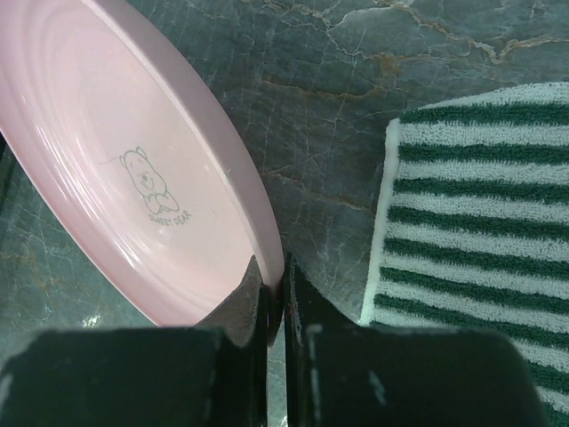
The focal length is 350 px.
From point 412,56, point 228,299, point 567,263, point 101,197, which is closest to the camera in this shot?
point 228,299

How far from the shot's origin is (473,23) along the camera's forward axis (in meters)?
0.154

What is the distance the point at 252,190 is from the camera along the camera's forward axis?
3.88 inches

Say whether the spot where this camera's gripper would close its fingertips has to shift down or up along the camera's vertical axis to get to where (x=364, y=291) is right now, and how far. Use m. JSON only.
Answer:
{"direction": "down", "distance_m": 0.021}

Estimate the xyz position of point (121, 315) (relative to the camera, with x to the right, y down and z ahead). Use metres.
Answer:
(-0.120, 0.075, 0.256)

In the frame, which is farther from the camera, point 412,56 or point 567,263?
point 412,56

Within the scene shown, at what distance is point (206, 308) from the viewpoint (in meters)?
0.192

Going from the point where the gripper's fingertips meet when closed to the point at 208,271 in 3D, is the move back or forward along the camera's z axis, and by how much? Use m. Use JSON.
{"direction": "forward", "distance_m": 0.029}

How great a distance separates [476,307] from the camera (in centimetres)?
16.0

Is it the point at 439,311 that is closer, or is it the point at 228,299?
the point at 228,299

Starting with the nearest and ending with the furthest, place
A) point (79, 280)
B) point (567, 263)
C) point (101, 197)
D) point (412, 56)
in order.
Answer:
point (567, 263), point (412, 56), point (101, 197), point (79, 280)

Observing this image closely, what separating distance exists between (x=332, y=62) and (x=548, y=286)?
0.468 feet

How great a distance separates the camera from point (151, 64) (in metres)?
0.084

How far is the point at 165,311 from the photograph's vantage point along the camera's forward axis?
20.4 centimetres

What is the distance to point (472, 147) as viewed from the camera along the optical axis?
0.149m

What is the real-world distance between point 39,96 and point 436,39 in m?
0.197

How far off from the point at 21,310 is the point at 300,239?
0.875ft

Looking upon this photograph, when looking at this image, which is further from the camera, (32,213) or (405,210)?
(32,213)

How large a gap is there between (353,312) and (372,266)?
3.1 cm

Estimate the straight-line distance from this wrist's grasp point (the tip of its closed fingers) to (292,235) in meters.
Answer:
0.051

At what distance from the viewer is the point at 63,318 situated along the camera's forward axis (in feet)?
0.918

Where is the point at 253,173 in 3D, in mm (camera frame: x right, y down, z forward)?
(-8, -12, 100)

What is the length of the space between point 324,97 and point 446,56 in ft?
0.196

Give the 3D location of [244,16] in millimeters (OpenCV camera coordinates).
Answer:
(-22, -109, 191)

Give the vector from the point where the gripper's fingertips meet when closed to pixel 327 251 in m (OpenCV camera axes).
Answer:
(0.027, 0.000, 0.043)

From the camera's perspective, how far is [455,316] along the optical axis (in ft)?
0.539

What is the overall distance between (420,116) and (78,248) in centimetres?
25.2
